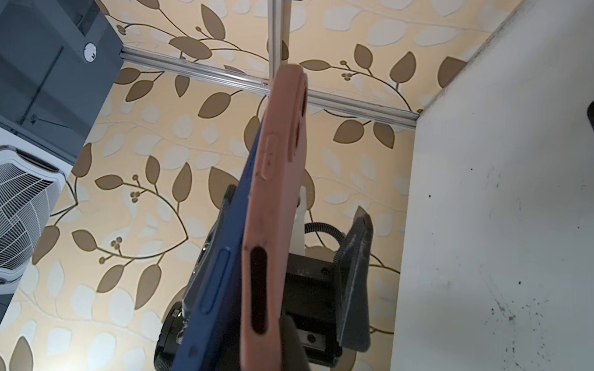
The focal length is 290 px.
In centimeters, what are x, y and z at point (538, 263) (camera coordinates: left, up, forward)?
(-26.4, -7.9, 36.7)

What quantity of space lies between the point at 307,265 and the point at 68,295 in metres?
0.79

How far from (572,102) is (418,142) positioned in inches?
17.04

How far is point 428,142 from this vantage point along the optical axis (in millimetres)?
742

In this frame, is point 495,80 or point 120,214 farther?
point 120,214

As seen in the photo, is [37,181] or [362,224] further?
[37,181]

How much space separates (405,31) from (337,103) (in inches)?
11.65

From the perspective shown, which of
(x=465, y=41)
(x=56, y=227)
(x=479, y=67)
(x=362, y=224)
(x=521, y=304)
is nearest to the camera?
(x=362, y=224)

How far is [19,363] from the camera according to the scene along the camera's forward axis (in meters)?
0.67

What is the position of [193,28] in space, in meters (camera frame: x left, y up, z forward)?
(0.281, 0.402, 0.750)

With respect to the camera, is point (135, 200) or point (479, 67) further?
point (135, 200)

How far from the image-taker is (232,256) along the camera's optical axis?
0.08 metres

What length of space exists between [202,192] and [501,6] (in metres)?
0.75

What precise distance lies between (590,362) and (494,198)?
214 mm

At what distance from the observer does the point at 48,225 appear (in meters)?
0.76

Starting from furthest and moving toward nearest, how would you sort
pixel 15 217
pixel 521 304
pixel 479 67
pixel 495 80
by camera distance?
pixel 15 217 > pixel 479 67 > pixel 495 80 > pixel 521 304

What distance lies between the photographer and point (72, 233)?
29.81 inches

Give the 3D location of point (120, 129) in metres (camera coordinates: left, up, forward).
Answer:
(0.549, 0.164, 0.848)

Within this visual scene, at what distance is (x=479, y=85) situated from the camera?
575mm

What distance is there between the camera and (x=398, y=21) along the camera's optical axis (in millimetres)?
614

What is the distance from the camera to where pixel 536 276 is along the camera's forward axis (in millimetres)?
367

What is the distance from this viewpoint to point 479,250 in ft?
1.56

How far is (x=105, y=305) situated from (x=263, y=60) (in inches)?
29.35
